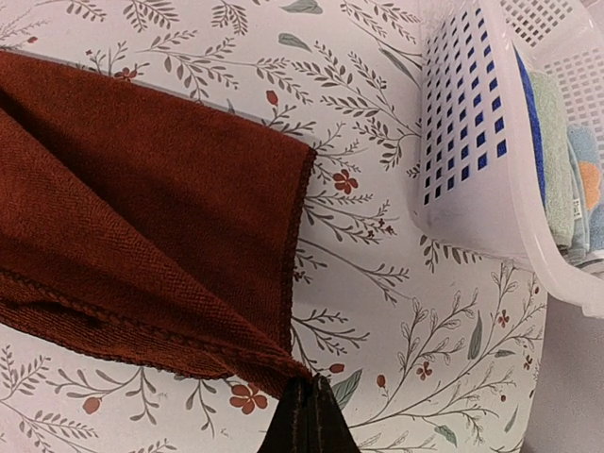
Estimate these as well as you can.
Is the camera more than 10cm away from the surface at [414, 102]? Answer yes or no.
yes
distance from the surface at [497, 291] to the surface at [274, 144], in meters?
0.193m
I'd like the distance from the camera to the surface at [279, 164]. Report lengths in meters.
0.159m
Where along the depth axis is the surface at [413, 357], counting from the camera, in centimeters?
17.6cm
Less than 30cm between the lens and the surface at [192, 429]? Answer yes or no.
yes
